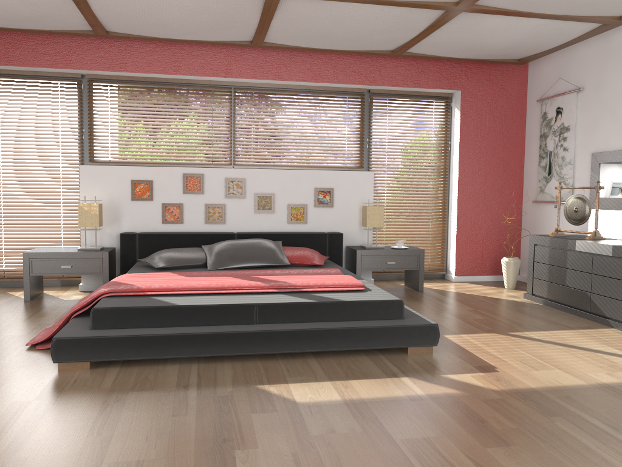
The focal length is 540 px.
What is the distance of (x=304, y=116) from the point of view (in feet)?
18.8

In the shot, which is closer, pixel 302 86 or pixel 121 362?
pixel 121 362

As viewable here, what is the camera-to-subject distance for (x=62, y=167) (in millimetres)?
5303

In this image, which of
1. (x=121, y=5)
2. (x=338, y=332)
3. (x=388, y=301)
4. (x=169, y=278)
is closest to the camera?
(x=338, y=332)

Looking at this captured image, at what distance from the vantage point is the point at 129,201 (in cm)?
519

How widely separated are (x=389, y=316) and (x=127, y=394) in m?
1.59

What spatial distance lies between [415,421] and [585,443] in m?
0.66

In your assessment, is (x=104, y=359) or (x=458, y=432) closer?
(x=458, y=432)

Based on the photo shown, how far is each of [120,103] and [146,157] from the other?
1.97 feet

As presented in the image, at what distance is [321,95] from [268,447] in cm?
438

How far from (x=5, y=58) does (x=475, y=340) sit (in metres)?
4.77

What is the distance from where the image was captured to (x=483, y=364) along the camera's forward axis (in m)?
3.08

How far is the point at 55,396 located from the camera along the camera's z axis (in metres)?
2.51

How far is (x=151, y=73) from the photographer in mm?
5239

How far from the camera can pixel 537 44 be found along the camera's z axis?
192 inches

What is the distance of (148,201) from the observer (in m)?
5.22

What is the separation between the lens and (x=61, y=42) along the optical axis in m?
5.06

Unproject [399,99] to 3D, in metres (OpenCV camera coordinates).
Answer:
(0.97, -1.48, 5.94)

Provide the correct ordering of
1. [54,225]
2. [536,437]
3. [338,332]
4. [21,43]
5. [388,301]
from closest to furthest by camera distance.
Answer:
[536,437]
[338,332]
[388,301]
[21,43]
[54,225]

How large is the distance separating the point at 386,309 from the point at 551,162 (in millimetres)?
3248

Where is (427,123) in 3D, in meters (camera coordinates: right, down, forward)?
(1.31, -1.23, 6.03)

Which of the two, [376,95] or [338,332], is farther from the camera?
[376,95]

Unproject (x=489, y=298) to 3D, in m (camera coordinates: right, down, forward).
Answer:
(1.68, 0.61, 5.08)
